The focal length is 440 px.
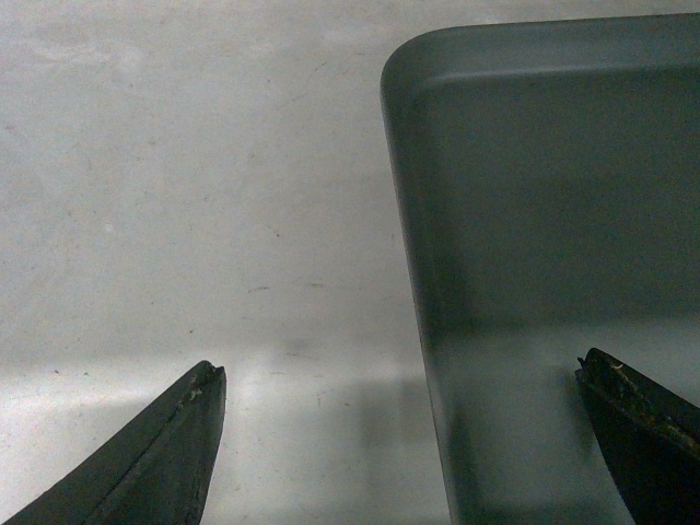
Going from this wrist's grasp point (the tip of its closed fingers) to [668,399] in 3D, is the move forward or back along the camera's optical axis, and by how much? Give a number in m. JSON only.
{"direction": "back", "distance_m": 0.021}

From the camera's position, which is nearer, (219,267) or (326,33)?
(219,267)

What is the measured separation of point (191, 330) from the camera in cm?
12.0

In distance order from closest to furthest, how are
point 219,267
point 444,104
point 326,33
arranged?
point 219,267, point 444,104, point 326,33

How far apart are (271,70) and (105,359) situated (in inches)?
5.03

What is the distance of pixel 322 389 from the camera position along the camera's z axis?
4.29 inches

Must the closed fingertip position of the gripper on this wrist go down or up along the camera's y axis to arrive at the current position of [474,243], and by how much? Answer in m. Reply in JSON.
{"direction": "up", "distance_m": 0.031}

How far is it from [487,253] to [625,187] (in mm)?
55

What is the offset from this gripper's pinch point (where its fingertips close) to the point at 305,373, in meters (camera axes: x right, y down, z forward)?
(-0.022, 0.003, 0.011)

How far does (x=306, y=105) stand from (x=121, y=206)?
7.5 centimetres

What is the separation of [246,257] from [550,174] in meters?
0.10

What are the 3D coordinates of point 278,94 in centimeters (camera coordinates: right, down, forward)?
(-3.1, -6.9, 17.2)

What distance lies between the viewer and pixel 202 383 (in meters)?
0.09

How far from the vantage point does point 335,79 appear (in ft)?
0.57

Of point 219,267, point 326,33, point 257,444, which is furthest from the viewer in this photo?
point 326,33

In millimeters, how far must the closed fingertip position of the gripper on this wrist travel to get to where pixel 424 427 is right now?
15

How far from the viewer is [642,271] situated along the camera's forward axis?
12.3 centimetres

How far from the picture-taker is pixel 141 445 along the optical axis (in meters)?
0.07

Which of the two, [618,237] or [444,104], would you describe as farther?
[444,104]

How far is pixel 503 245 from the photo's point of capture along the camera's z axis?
0.424 ft

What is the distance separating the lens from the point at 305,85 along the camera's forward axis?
17.4 cm

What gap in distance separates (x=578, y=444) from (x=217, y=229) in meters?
0.11

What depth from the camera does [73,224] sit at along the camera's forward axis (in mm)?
141

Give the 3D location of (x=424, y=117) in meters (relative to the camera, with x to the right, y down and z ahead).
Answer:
(0.024, -0.055, 0.158)

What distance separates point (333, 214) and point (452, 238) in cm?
3.7

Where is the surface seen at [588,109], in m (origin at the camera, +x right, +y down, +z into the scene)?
(0.084, -0.060, 0.161)

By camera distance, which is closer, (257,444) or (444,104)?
(257,444)
